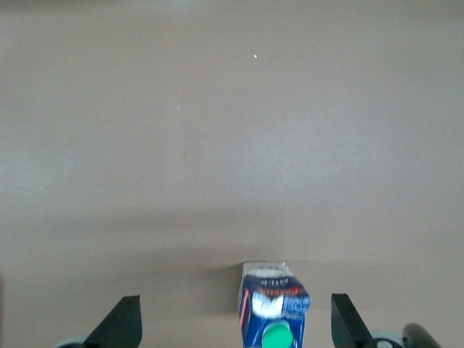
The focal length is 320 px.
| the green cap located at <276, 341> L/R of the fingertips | Right. |
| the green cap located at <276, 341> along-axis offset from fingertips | 17.1cm. |
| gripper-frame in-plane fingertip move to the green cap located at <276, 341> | Right by 3.3cm; down by 13.4cm. |
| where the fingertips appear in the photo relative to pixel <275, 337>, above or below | Above. |
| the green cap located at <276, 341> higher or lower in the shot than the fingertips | Lower. |
